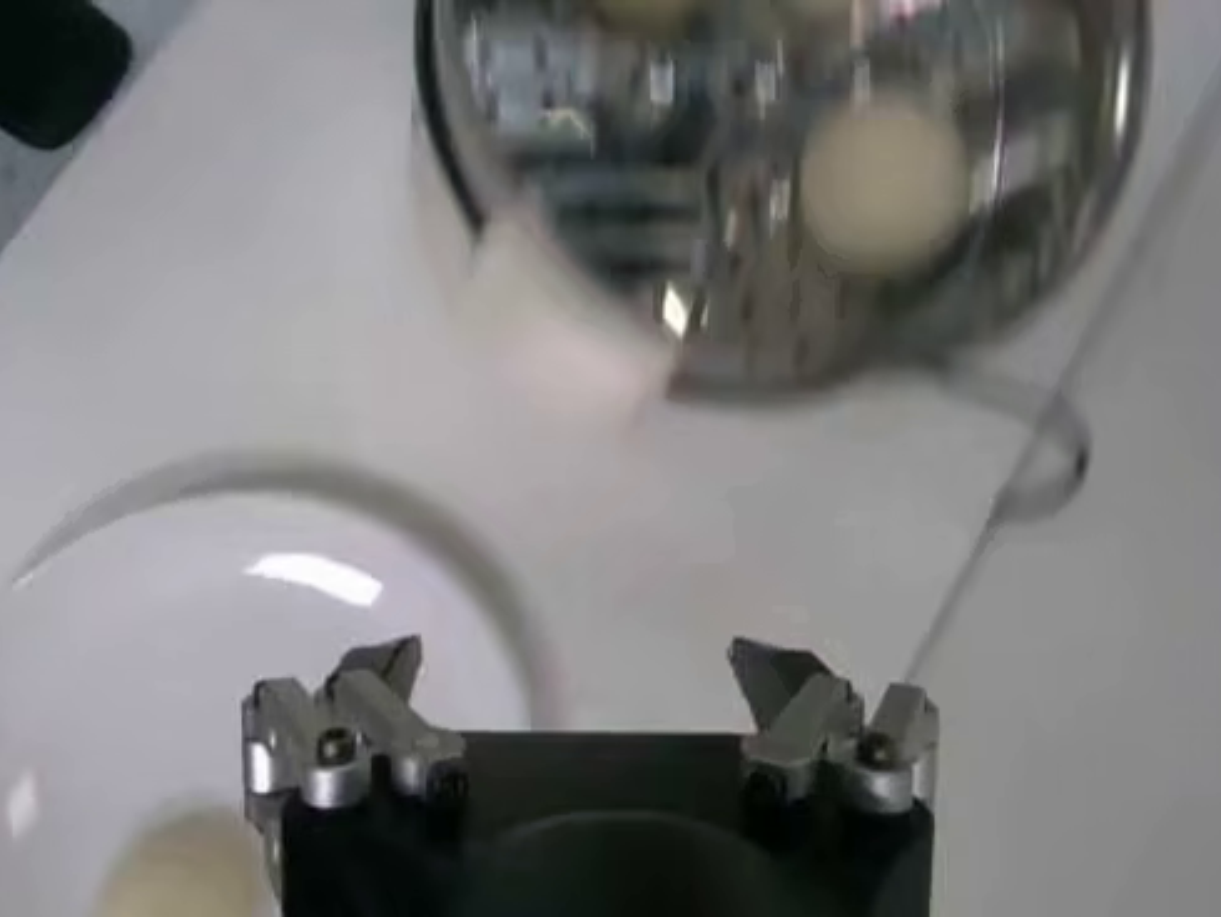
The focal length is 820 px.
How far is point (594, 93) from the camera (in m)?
0.354
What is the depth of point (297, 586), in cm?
45.2
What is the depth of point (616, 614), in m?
0.497
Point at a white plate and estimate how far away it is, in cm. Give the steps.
Position in the image: (223, 591)
Edges: (107, 527), (226, 807)
Apparent span = √((226 − 107)² + (807 − 527)²) = 304 px
Actual span ≈ 16.3 cm
Depth = focal length × actual span ÷ apparent span = 820 × 16.3 ÷ 304 = 44.0 cm
